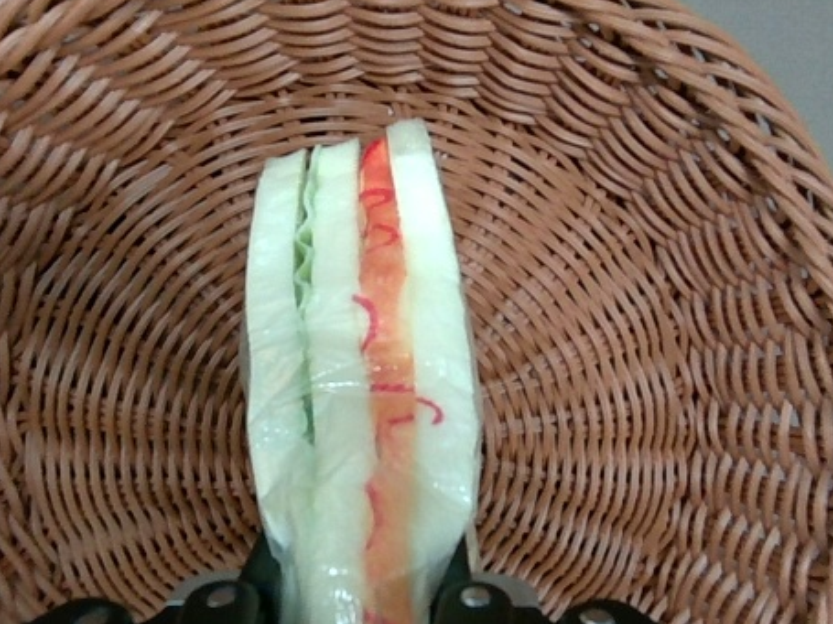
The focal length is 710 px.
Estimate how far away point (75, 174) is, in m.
0.201
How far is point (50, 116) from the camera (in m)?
0.181
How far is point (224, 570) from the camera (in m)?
0.228
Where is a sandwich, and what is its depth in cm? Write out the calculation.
Position in the image: (365, 418)
Edges: (247, 438), (480, 429)
Size in the image = sqrt((480 - 247)^2 + (438 - 429)^2) = 233 px
Physical size ≈ 4.6 cm
Distance = focal length * physical size / size in the image = 710 * 4.6 / 233 = 14.0 cm
